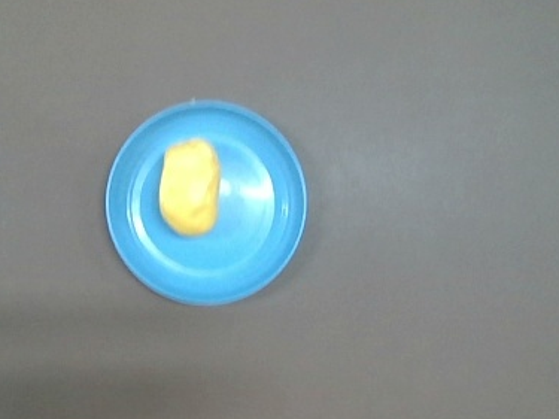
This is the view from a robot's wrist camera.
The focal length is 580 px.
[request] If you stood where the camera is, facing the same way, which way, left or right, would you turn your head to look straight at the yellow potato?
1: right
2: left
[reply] 2
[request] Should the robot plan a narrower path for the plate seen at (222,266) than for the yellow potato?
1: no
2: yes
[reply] 1
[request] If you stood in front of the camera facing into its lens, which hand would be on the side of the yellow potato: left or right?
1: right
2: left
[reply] 1
